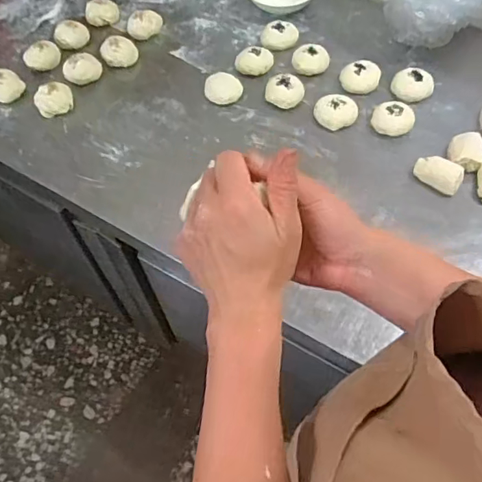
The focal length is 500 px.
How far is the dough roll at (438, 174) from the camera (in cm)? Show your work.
Edges: (415, 163), (461, 185)
True span ≈ 8.4 cm
Span in pixels = √((461 − 415)² + (185 − 163)²) = 51 px
Distance = focal length × true span / span in pixels = 500 × 8.4 / 51 = 82.4 cm
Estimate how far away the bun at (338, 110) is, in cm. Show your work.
Edges: (313, 112), (359, 112)
True span ≈ 8.4 cm
Span in pixels = 359 − 313 = 46 px
Distance = focal length × true span / span in pixels = 500 × 8.4 / 46 = 91.3 cm
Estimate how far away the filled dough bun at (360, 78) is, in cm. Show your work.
Edges: (338, 77), (381, 77)
True span ≈ 8.3 cm
Span in pixels = 381 − 338 = 43 px
Distance = focal length × true span / span in pixels = 500 × 8.3 / 43 = 96.5 cm
